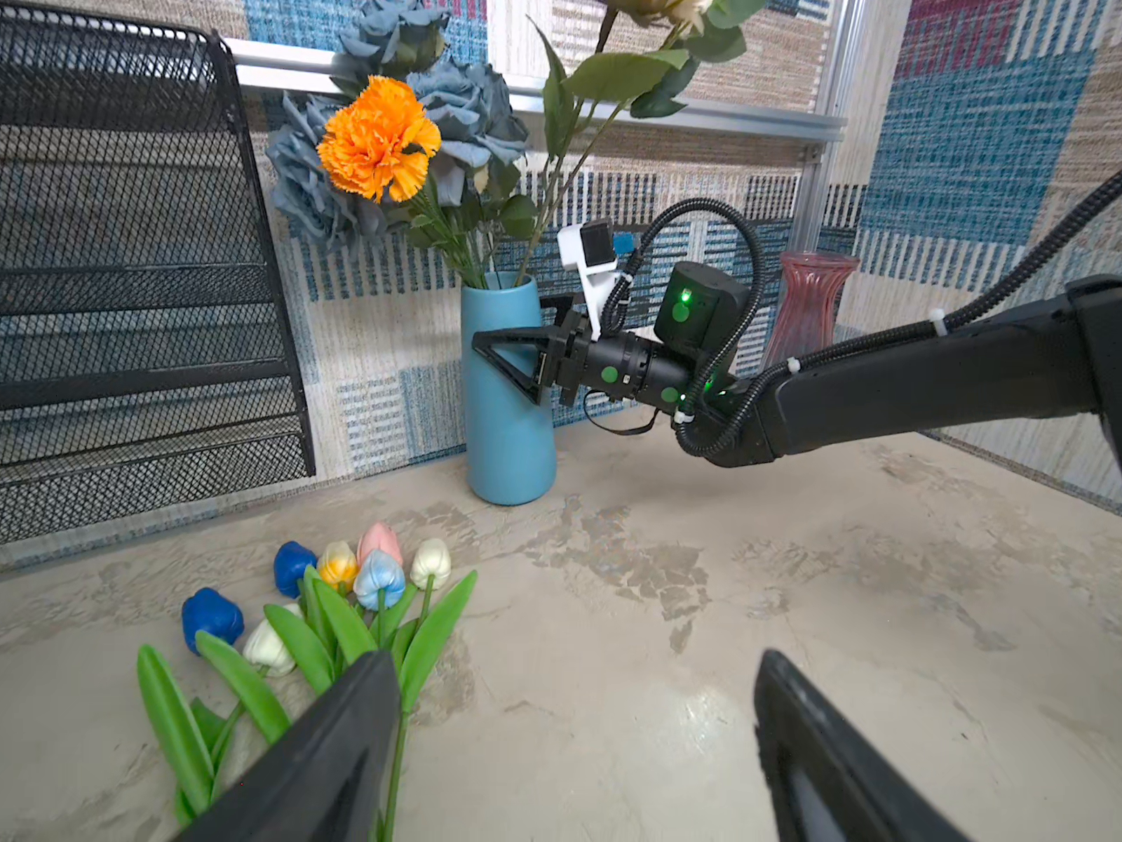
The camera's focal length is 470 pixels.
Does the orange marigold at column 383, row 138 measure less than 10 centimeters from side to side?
yep

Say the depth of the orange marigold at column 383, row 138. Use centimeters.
32.5 centimeters

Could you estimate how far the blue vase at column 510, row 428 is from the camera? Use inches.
18.6 inches

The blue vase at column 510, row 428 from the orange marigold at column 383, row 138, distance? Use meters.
0.252 meters

